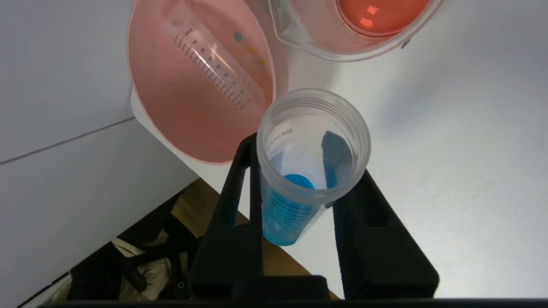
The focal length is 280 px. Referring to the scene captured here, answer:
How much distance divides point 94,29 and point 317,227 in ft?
1.046

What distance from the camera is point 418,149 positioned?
235 millimetres

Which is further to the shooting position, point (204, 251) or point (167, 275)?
point (167, 275)

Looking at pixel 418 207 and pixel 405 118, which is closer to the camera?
pixel 405 118

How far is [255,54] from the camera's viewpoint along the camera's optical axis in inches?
10.25

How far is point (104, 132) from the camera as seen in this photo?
39.0 centimetres

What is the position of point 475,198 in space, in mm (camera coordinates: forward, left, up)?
(228, -170, -39)

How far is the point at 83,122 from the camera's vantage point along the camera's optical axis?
1.131 ft

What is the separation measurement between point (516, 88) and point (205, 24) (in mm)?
251

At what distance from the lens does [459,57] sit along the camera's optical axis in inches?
7.75

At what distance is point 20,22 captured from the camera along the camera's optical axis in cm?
22.2

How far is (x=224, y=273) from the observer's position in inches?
2.65

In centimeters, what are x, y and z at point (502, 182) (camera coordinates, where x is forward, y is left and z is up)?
(21.4, -18.1, -2.4)

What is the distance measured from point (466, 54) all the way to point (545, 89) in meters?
0.053

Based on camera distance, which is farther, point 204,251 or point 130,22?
point 130,22

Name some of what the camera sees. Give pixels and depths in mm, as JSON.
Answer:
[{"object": "empty graduated tube", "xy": [214, 64], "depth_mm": 236}]

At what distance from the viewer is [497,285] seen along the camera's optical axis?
0.248m

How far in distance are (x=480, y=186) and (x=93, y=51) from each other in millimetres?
391
